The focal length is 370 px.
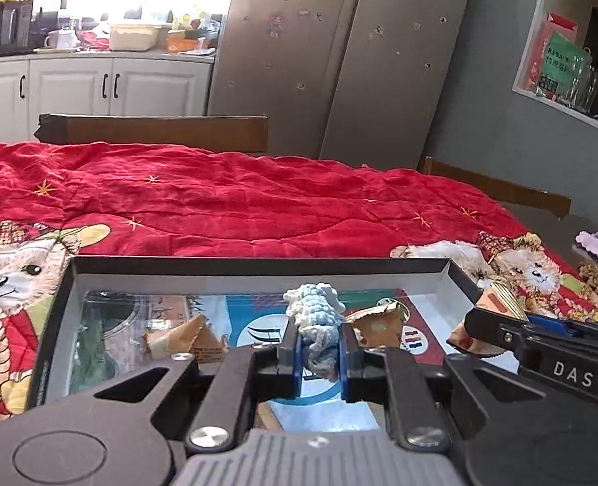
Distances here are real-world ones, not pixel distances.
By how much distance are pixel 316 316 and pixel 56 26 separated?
2106mm

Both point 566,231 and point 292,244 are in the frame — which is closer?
point 292,244

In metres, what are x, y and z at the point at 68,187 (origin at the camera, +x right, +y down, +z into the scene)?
(-0.259, -0.061, 0.353)

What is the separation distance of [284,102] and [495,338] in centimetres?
124.8

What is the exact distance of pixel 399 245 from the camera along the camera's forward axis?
1.324 feet

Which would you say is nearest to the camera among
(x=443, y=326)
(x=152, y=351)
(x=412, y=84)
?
(x=152, y=351)

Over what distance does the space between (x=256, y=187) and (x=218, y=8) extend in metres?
1.644

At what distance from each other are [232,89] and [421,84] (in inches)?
29.66

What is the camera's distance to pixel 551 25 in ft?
2.960

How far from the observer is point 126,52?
55.88 inches

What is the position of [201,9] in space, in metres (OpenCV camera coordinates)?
(-0.493, -1.141, 1.513)

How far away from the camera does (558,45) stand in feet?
2.847

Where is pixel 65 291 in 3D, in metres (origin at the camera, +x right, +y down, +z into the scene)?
(-0.150, 0.031, 0.202)

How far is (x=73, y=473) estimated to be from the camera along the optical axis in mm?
44

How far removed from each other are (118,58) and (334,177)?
138.9 centimetres

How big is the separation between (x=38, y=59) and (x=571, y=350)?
1928 millimetres

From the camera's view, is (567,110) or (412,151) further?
(412,151)

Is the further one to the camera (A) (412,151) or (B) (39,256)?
(A) (412,151)

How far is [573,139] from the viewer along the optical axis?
2.855 feet

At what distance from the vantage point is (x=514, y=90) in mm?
1089

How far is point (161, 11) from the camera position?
1.571 meters

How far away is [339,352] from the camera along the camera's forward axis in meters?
0.121

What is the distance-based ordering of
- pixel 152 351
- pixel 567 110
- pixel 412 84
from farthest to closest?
pixel 412 84 > pixel 567 110 > pixel 152 351
